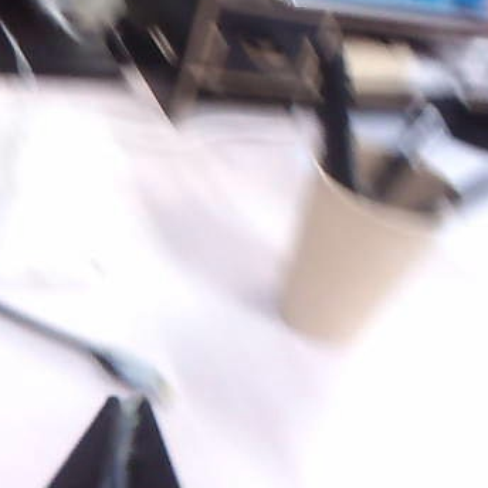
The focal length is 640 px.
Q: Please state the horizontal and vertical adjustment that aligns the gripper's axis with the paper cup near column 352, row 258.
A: 0.080 metres to the right / 0.104 metres down.
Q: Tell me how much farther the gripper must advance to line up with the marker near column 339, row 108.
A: Roughly 0.219 metres.
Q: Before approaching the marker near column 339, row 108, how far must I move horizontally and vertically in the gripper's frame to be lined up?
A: 0.077 metres to the right / 0.049 metres down.
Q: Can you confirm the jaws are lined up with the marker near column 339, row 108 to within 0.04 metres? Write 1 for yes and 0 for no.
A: 0
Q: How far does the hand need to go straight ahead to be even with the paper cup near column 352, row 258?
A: Roughly 0.173 metres.
